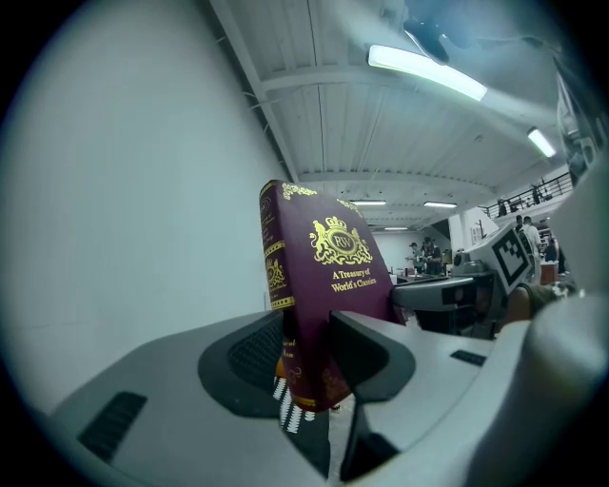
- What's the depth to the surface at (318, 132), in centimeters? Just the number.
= 166.7
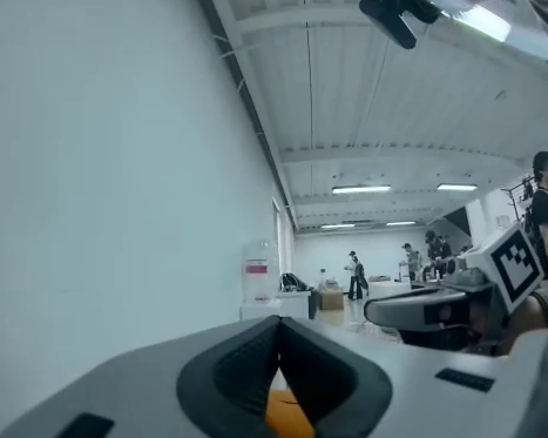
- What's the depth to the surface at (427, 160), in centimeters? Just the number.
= 254.1
